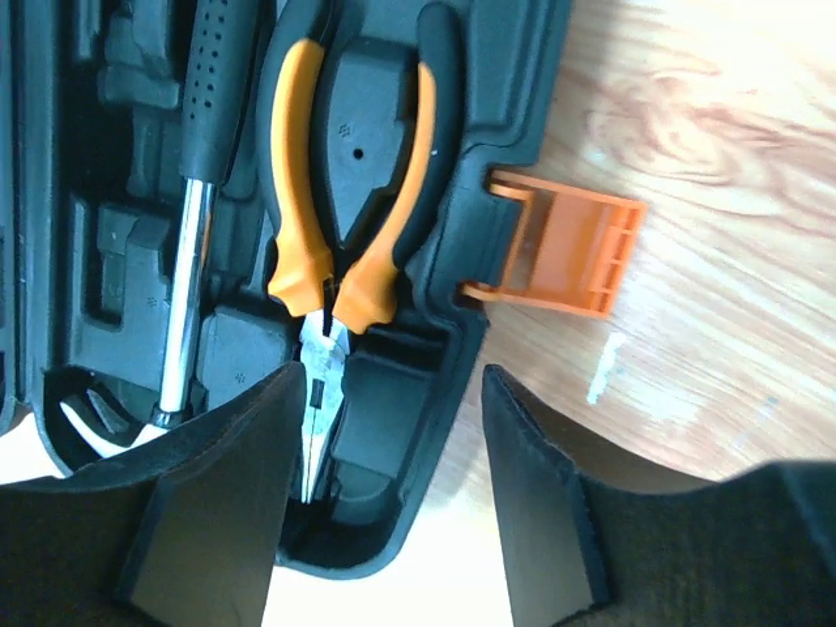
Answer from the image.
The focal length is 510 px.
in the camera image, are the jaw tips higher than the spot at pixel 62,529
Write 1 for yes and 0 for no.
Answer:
1.
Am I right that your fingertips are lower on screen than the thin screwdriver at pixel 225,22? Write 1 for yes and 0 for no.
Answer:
1.
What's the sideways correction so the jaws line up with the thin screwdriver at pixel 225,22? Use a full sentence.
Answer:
I need to move sideways to line up with the thin screwdriver at pixel 225,22, and the move is 45 millimeters to the left.
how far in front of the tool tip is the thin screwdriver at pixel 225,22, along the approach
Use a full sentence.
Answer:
Moving straight along its axis, the tool tip reaches the level of the thin screwdriver at pixel 225,22 after 67 millimeters.
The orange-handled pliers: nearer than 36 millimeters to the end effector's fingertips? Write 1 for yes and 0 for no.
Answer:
1
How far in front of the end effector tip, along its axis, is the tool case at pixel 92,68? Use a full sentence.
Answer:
For the fingertips to be even with the tool case, the arm must advance 75 millimeters.
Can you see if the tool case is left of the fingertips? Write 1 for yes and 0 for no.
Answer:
1
